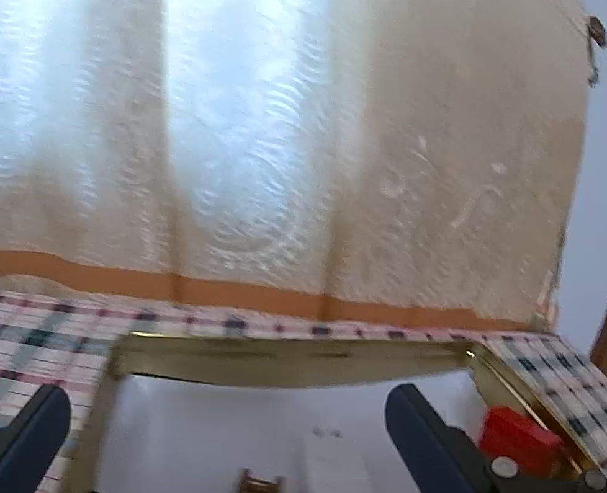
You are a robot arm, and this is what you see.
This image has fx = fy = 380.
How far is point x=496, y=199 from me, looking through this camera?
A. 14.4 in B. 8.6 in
A
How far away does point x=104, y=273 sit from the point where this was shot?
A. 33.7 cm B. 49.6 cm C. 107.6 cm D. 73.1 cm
A
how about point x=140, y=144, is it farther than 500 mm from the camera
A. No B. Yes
A
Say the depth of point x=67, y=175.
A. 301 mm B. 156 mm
A
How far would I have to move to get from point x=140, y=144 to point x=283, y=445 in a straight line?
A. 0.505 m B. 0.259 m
B
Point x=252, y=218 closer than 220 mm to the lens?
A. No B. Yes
A
